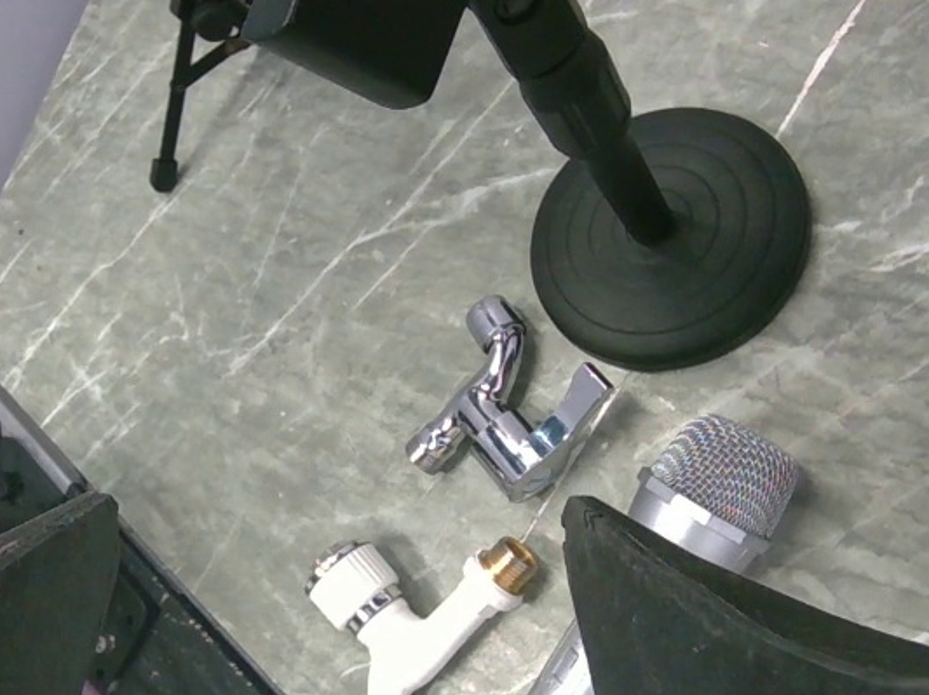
the chrome tap at (511, 418) distance from fingertips (cm) = 18
end effector approach offset of the silver microphone at (694, 506) (cm) = 6
fingertip-to-white tap at (406, 627) distance (cm) = 20
lateral move to align with the silver microphone at (694, 506) (cm; count right as positive) = 12
